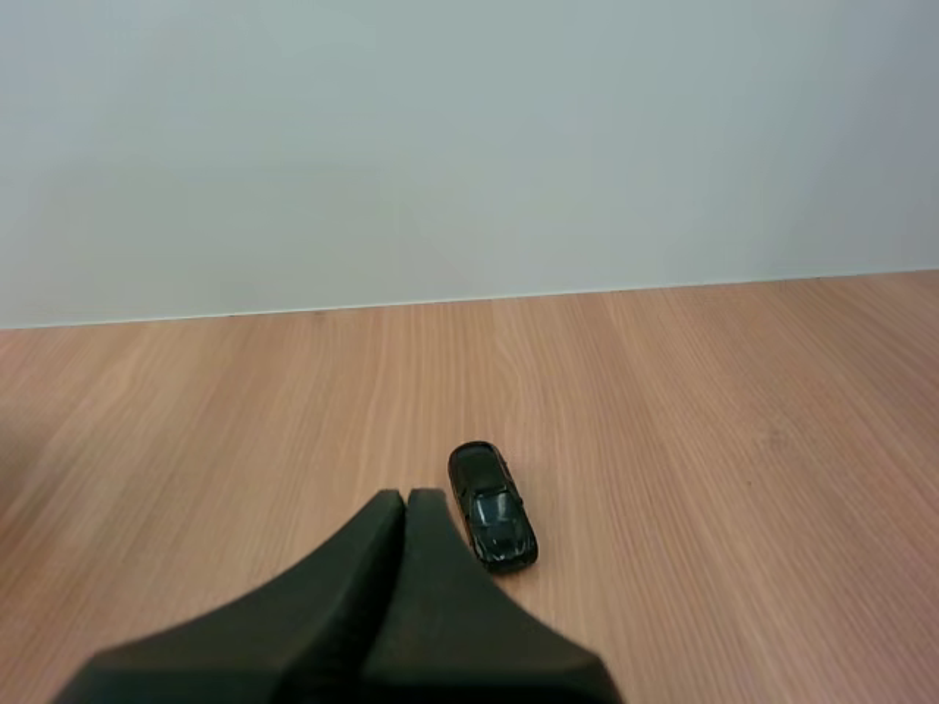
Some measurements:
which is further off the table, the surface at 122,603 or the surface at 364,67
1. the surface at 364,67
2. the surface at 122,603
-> 1
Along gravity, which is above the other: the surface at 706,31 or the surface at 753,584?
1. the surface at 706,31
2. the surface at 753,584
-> 1
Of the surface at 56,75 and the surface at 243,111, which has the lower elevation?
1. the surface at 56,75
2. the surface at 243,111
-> 2
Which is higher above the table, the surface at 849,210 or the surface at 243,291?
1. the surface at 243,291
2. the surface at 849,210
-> 2
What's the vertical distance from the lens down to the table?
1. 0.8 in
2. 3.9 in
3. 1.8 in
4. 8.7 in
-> 4
